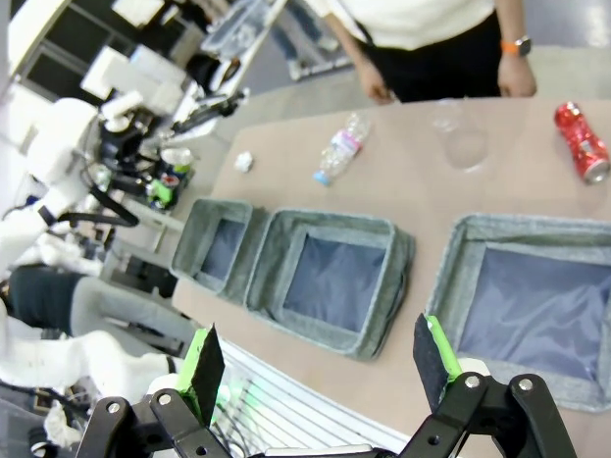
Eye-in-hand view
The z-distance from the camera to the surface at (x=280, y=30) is 2.49 m.
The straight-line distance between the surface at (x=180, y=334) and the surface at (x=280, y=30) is 2.34 m.
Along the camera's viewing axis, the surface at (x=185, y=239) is 0.96 m out.
